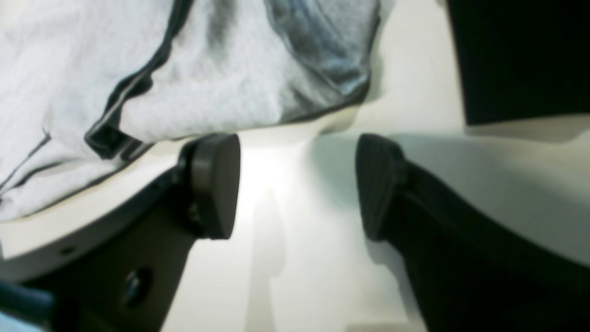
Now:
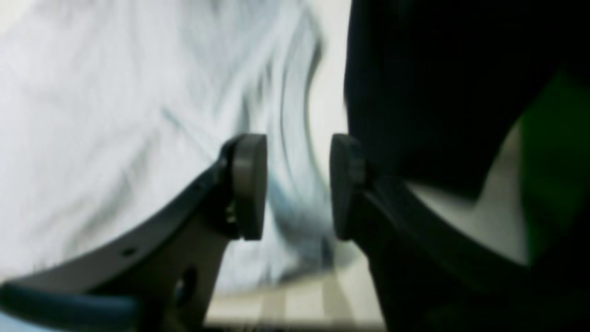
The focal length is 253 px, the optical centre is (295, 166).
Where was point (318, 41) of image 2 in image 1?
out of view
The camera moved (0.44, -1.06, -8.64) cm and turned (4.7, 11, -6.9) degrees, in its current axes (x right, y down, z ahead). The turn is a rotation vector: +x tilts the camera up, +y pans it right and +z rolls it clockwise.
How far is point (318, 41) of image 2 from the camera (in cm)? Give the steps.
Match in image 1: out of view, so can't triangulate
Estimated depth ≈ 23.2 cm
